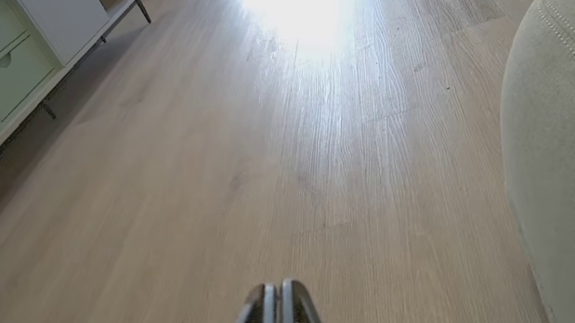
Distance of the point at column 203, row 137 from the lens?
121.8 centimetres

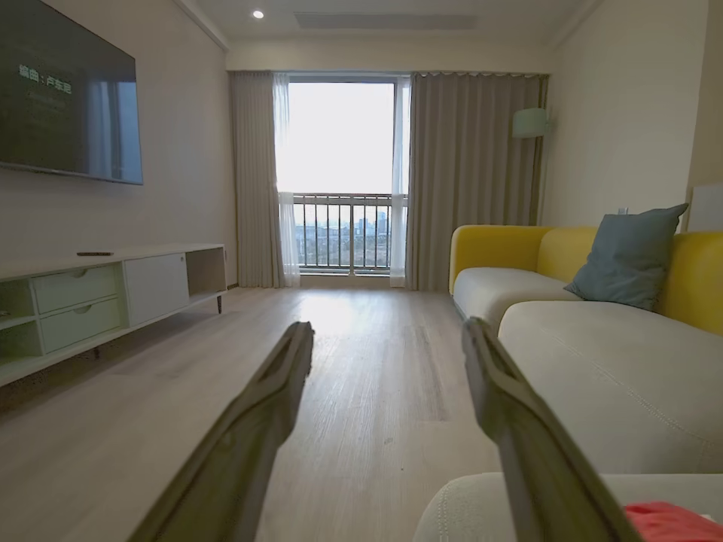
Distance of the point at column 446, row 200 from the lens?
336.2 centimetres

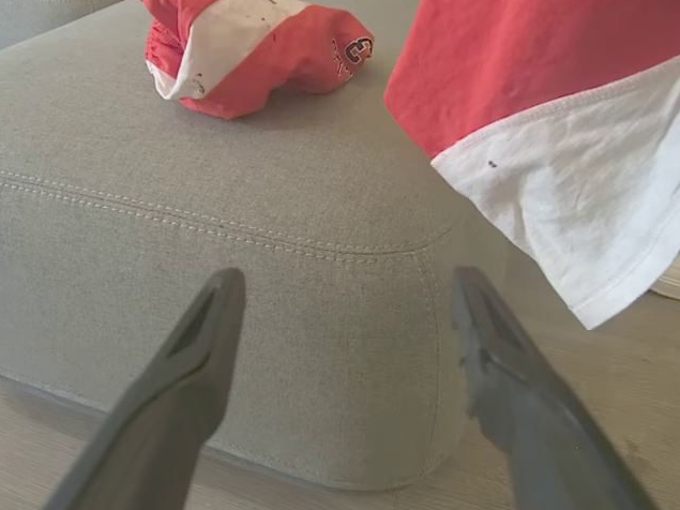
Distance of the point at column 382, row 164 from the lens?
36.4 centimetres

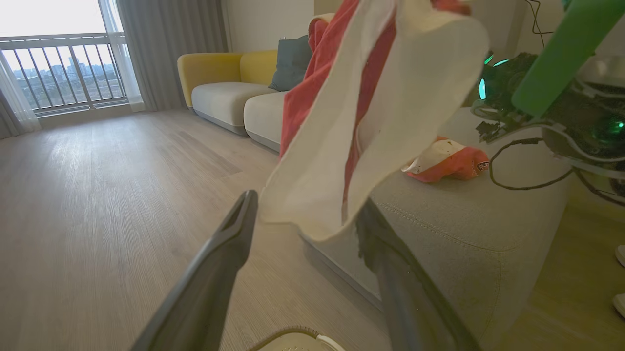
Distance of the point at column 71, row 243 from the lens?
85.4 centimetres

